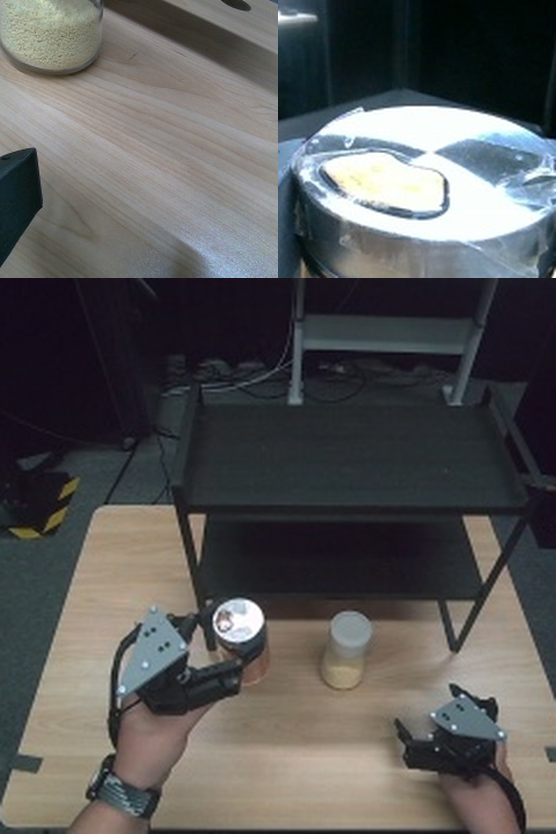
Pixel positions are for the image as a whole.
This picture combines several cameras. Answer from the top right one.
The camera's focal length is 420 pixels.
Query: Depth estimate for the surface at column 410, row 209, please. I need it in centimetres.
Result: 7.5 cm.
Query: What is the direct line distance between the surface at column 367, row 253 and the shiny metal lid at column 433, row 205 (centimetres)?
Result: 1.5 cm.
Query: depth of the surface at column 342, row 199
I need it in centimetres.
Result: 7.6 cm.
